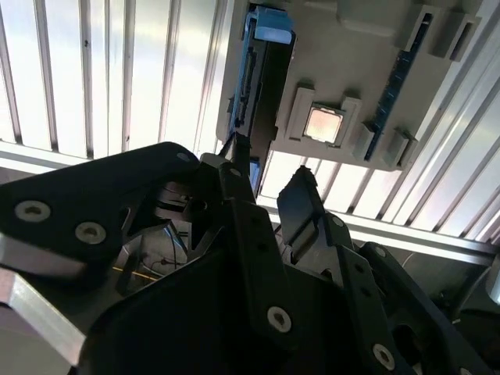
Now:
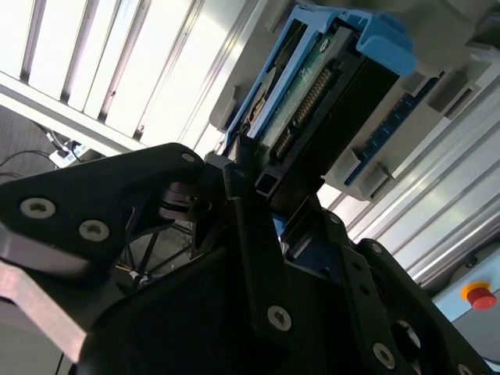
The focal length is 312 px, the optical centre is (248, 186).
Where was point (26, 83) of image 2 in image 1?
[58, 151]
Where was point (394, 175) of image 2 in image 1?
[418, 136]
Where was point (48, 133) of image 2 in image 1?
hidden
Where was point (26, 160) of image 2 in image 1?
hidden
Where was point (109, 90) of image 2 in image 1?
[123, 136]
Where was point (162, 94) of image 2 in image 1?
[169, 125]
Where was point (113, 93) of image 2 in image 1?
[128, 138]
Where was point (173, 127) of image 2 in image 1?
hidden
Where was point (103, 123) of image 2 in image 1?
hidden
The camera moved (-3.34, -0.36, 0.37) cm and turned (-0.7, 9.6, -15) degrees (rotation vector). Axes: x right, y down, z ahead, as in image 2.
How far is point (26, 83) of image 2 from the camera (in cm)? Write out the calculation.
Match in image 1: (58, 151)
Lens distortion: small
With the camera's turn undone = (58, 151) rotated by (0.7, -9.6, 15) degrees = (-4, 81)
Disparity in x = -4 - 26 = -30 px
Pixels from centre = -4 - 248 = -252 px
Depth = (focal length * move right - pixels from centre * move ahead) / disparity = (312 * (-3.34) - (-252) * 0.37) / (-30) = (-1042.08 - (-93.24)) / (-30) = -948.84 / (-30) = 31.6 cm
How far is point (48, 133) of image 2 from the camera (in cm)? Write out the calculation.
Match in image 1: hidden, so can't triangulate
Depth by eye ≈ 123.0 cm
